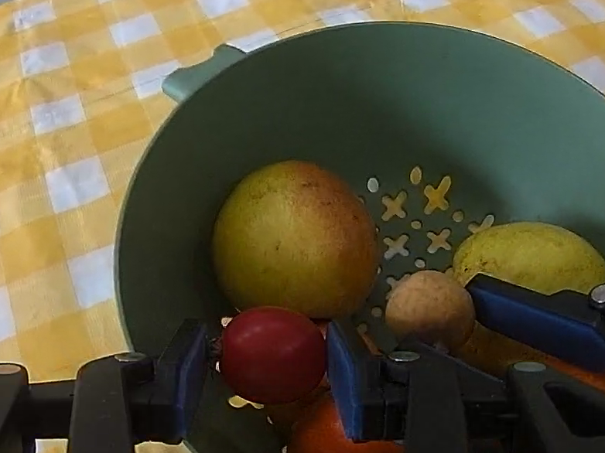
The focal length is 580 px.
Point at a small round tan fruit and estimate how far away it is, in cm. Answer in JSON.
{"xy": [429, 311], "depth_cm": 16.1}
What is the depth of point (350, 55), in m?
0.231
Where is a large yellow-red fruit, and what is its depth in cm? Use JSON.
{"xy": [294, 236], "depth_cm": 19.6}
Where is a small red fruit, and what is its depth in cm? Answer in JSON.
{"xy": [272, 353], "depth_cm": 13.8}
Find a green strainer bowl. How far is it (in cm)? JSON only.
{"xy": [503, 89], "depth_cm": 22.9}
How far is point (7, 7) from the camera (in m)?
0.387
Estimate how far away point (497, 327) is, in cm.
16.2
